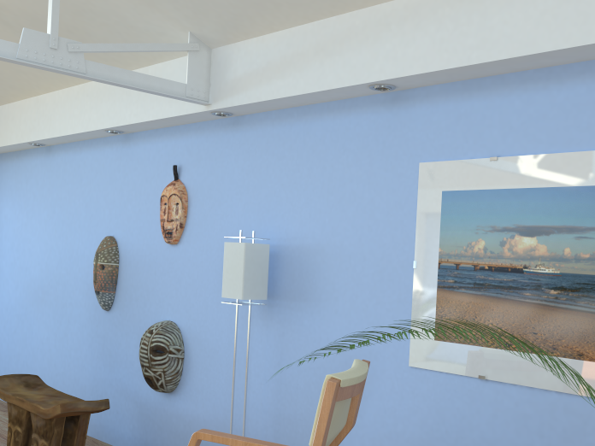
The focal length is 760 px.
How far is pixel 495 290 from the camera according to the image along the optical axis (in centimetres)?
317

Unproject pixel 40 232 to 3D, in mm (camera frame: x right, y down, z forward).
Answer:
(-2120, 83, 6255)

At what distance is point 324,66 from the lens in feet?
12.2

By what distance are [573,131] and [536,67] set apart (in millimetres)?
313

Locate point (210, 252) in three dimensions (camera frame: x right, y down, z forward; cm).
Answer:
(-53, 18, 460)

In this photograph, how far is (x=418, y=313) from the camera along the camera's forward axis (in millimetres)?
3442

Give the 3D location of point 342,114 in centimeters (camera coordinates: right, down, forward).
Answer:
(23, -55, 389)

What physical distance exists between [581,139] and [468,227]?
60 centimetres

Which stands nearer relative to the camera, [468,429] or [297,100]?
[468,429]

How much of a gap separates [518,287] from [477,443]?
0.69 meters

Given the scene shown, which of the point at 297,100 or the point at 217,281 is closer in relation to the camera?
the point at 297,100

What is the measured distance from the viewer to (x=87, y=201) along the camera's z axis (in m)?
5.72

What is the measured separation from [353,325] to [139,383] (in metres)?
1.97

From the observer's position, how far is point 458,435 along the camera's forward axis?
325 cm

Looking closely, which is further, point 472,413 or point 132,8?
point 132,8

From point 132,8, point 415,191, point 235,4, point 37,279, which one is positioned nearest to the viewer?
point 415,191

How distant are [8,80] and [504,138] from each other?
4153 mm

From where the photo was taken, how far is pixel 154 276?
502 centimetres

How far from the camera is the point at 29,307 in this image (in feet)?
20.8

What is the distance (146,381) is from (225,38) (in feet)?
7.12

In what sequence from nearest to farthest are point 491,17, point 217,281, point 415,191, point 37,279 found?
point 491,17 < point 415,191 < point 217,281 < point 37,279

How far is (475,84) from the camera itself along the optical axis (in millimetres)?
3328

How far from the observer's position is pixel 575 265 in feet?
9.60
